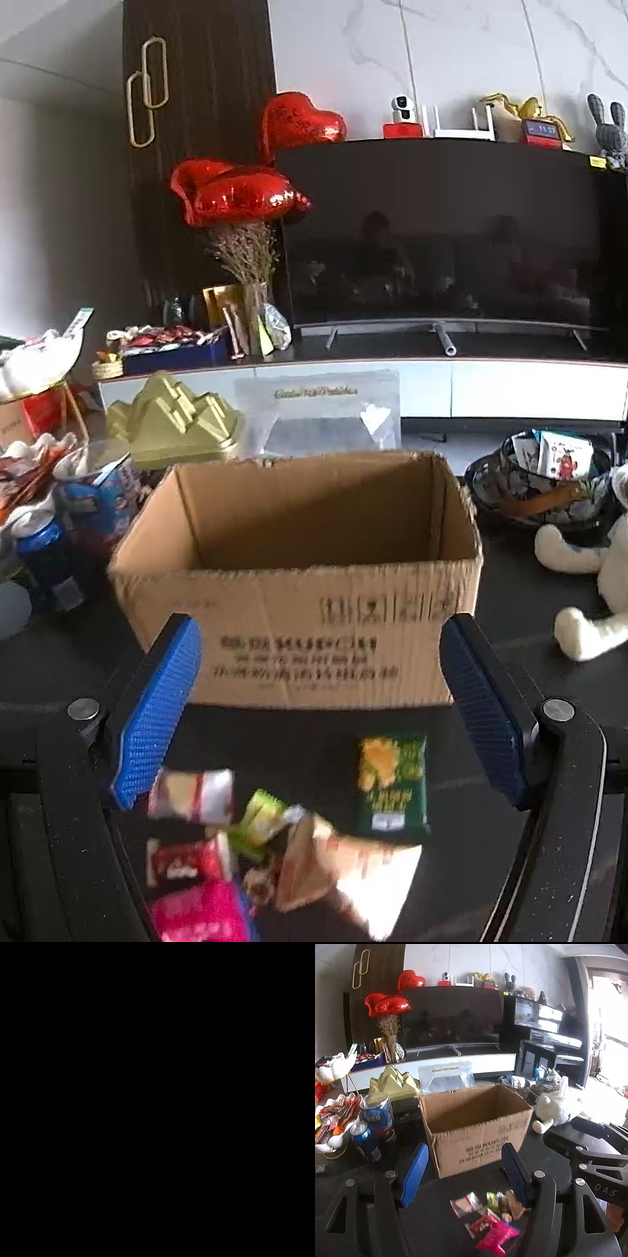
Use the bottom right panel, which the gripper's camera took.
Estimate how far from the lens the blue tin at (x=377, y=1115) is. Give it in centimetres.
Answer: 33.8 cm
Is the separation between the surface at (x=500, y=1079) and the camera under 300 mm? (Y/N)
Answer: N
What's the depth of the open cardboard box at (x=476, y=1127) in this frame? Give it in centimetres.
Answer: 26.8 cm
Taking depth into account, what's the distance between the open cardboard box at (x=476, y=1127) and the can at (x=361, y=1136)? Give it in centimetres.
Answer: 27.5 cm
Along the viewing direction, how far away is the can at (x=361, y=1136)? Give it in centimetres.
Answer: 27.8 cm
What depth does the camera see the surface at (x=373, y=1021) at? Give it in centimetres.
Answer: 121.2 cm
